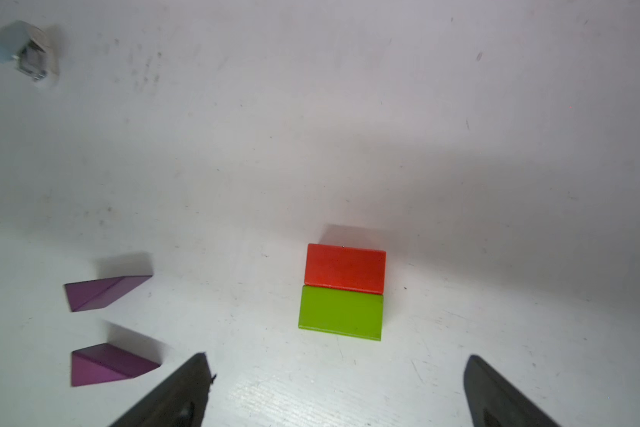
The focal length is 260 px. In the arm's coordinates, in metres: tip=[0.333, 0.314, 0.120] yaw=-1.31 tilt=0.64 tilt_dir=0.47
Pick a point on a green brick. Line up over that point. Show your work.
Green brick: pixel (334, 311)
Going straight down, the gripper lands at: (351, 321)
Offset right in the picture ≈ -0.012 m
Offset up in the picture ≈ 0.005 m
Picture right, in the arm's axes = (cos(yaw), sin(yaw)) = (cos(-1.31), sin(-1.31)) = (0.258, -0.966)
Picture up, in the arm's axes = (-sin(yaw), cos(yaw)) = (0.966, 0.258)
Move = offset right × picture right + offset up × picture up = -0.012 × (0.258, -0.966) + 0.005 × (0.966, 0.258) = (0.002, 0.013) m
New position = tip + move = (0.333, 0.314) + (0.002, 0.013) = (0.335, 0.327) m
Distance to move = √(0.002² + 0.013²) = 0.013 m
Already lined up (within 0.02 m)? 0.013 < 0.02, so yes
